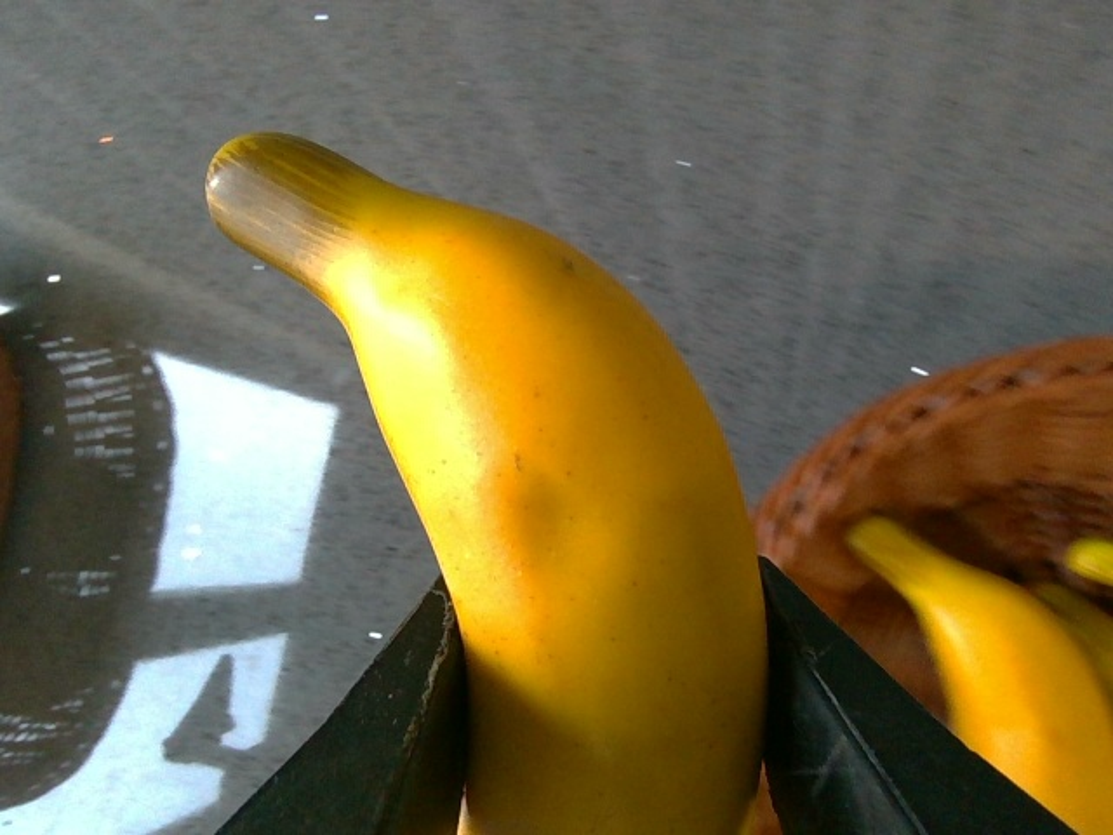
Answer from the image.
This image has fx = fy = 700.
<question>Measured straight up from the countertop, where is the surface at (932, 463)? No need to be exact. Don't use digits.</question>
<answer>forty-seven millimetres</answer>
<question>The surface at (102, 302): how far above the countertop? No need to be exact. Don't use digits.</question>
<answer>zero millimetres</answer>
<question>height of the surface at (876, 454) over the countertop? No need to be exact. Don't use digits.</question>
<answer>sixty-six millimetres</answer>
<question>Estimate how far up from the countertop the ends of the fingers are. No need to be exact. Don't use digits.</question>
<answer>one hundred eighty-three millimetres</answer>
